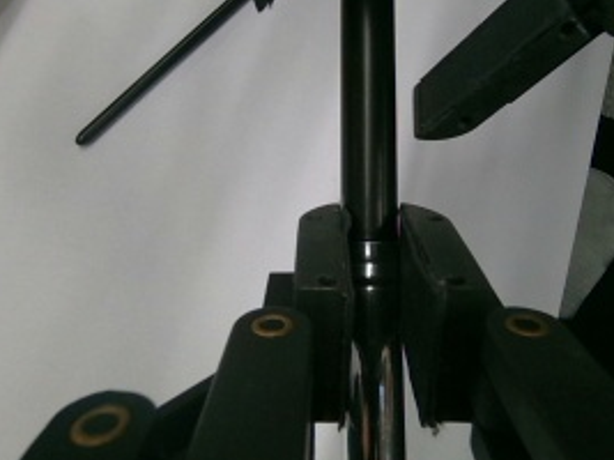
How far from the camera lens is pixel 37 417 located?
0.200 metres

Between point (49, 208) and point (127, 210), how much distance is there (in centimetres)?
3.4

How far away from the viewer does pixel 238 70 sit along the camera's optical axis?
0.234 meters

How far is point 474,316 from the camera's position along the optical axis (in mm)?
73

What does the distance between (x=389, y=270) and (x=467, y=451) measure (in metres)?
0.146

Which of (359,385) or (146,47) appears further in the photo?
(146,47)

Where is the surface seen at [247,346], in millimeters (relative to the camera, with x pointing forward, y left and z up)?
(66, 8, -15)

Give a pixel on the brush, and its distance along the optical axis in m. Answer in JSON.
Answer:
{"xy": [366, 81], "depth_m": 0.088}

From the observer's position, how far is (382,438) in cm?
8.7

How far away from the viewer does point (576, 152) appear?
228mm

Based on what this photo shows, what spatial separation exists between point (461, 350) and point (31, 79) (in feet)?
0.769

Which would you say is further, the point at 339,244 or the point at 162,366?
the point at 162,366

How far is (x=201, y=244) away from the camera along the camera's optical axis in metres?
0.216

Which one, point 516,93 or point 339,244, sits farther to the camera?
point 516,93

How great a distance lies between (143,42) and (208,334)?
0.140 metres

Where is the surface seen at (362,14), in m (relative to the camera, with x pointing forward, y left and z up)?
(0.089, -0.010, 0.039)

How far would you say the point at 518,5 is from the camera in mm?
108

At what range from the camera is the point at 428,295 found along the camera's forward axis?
2.99 inches
